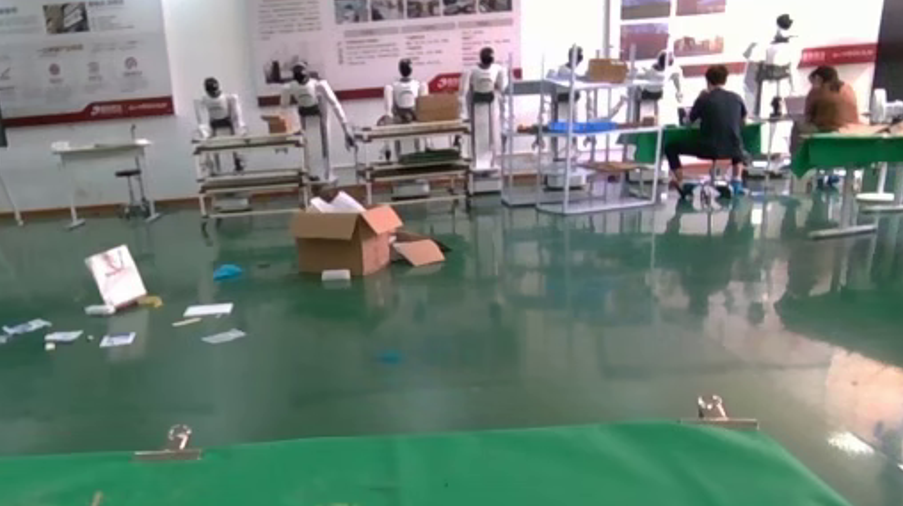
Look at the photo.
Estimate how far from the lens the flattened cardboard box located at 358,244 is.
408.6 centimeters
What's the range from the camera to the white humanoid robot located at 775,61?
617.9 centimeters
